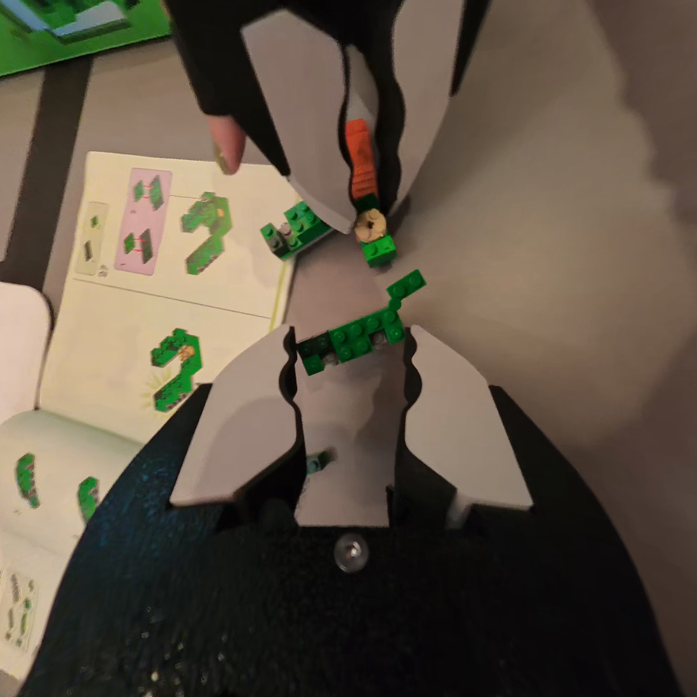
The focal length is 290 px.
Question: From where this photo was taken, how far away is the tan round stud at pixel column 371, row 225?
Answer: 15.6 centimeters

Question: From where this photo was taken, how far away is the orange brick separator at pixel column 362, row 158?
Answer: 16.9 centimeters

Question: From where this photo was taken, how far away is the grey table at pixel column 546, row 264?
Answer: 15.7 centimeters

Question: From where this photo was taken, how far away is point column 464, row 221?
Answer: 16.7 centimeters

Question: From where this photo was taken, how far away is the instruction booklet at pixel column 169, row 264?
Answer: 20.3 centimeters

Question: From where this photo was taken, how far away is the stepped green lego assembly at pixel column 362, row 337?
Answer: 13.0 centimeters

